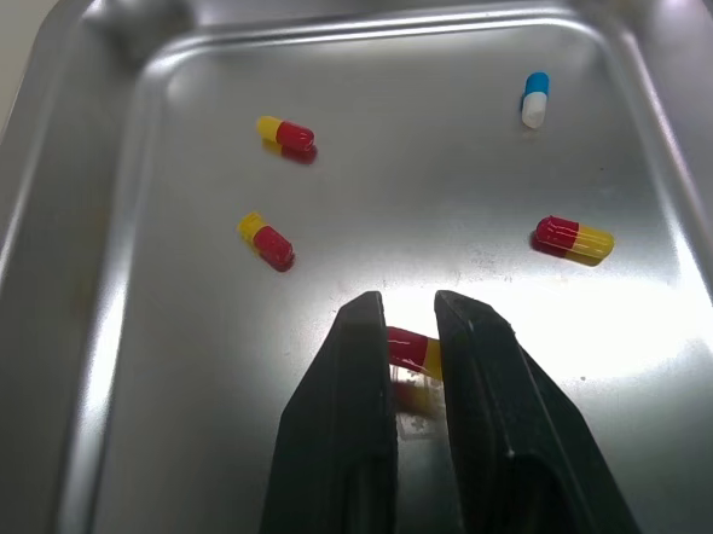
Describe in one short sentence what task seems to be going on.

A gripper is picking up a capsule from a metal tray.

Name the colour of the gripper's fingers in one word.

Black

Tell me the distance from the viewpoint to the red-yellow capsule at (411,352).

11.2 centimeters

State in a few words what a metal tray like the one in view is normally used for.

Holding or carrying items

